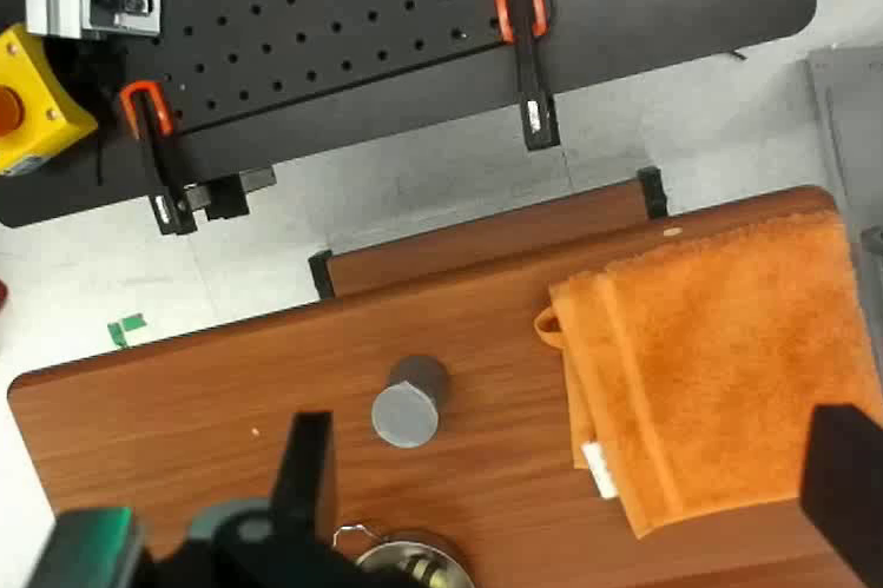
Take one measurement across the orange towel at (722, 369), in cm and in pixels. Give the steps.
Real size ≈ 18.5 cm
Edges: (571, 409), (865, 333)
Size in the image = √((865 - 571)² + (409 - 333)²) = 304 px
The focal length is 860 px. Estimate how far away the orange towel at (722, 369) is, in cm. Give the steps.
Distance = focal length × real size / size in the image = 860 × 18.5 / 304 = 52.3 cm
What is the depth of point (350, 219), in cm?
132.6
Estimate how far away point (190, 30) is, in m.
0.585
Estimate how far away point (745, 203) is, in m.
0.555
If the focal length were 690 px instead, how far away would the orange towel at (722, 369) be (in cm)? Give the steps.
Distance = focal length × real size / size in the image = 690 × 18.5 / 304 = 42.0 cm
